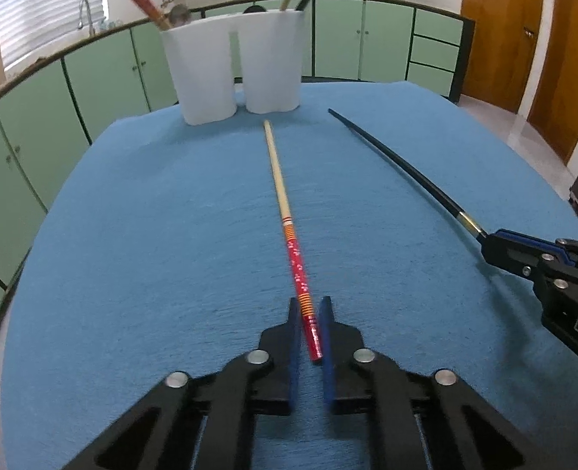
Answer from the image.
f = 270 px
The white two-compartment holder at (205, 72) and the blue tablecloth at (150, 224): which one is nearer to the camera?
The blue tablecloth
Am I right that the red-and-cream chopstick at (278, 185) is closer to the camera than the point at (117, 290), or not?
No
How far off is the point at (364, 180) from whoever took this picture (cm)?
19.1 centimeters
